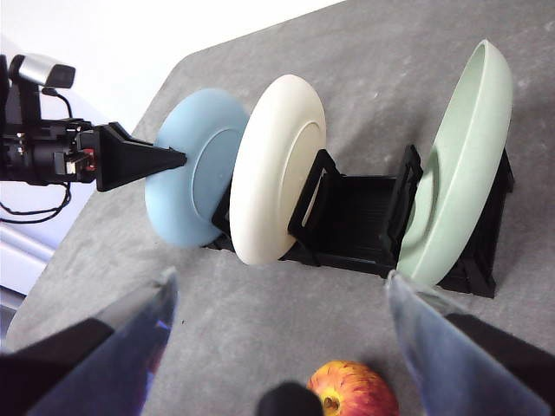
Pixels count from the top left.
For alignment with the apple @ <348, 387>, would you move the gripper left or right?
Right

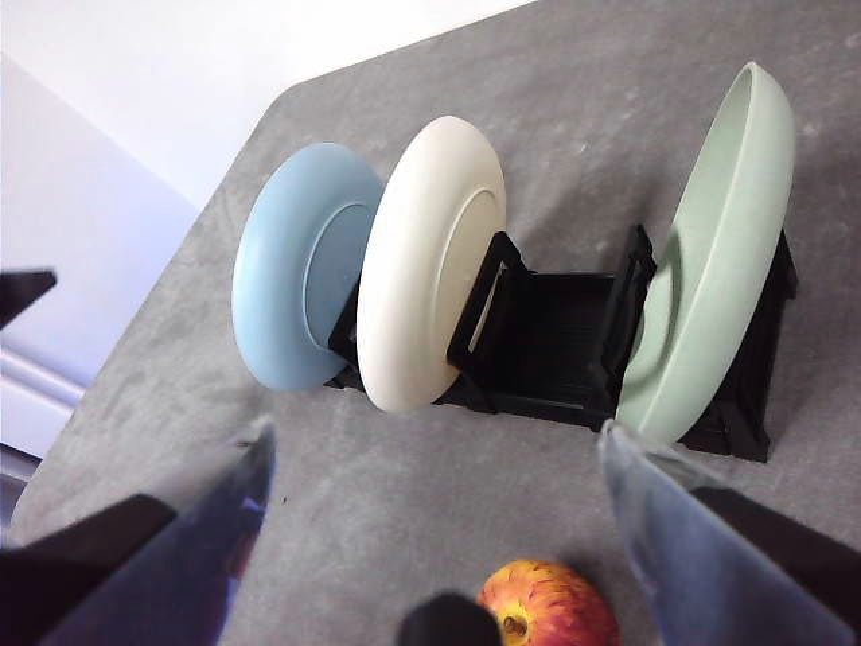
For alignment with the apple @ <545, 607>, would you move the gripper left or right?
Right

